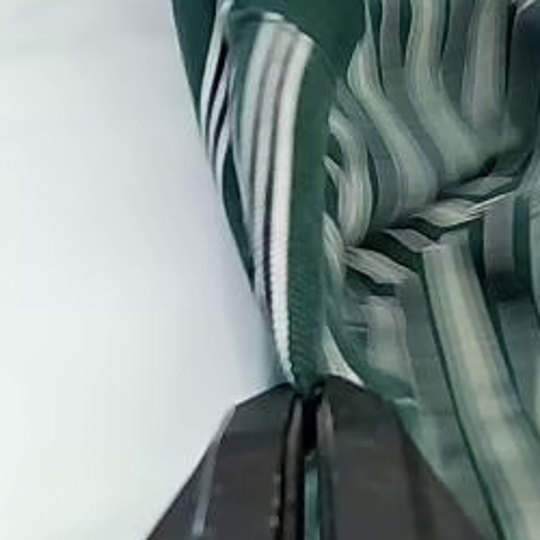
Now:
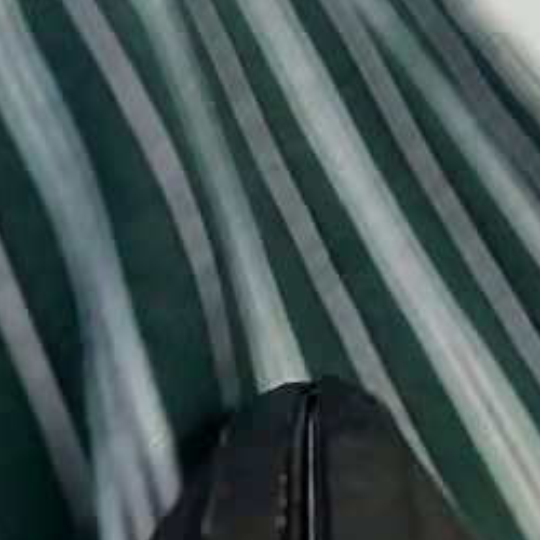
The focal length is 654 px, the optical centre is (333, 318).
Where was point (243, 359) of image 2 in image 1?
[433, 152]
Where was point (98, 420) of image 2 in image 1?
[379, 166]
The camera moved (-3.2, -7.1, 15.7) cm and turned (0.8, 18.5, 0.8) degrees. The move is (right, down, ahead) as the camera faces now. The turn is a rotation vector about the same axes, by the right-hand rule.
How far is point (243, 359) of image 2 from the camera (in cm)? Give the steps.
Match in image 1: (433, 152)
Lens distortion: small
Corrected for the turn = (433, 152) rotated by (-0.8, -18.5, -0.8) degrees = (218, 161)
Disparity in y = 161 - 359 = -198 px
Pixels from centre = 161 - 318 = -157 px
Depth = (focal length * move down - pixels from centre * move ahead) / disparity = (654 * (-7.1) - (-157) * 15.7) / (-198) = (-4643.4 - (-2464.9)) / (-198) = -2178.5 / (-198) = 11.0 cm
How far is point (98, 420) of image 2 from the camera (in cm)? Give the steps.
Match in image 1: (379, 166)
Lens distortion: small
Corrected for the turn = (379, 166) rotated by (-0.8, -18.5, -0.8) degrees = (162, 172)
Disparity in y = 172 - 420 = -248 px
Pixels from centre = 172 - 318 = -146 px
Depth = (focal length * move down - pixels from centre * move ahead) / disparity = (654 * (-7.1) - (-146) * 15.7) / (-248) = (-4643.4 - (-2292.2)) / (-248) = -2351.2 / (-248) = 9.5 cm
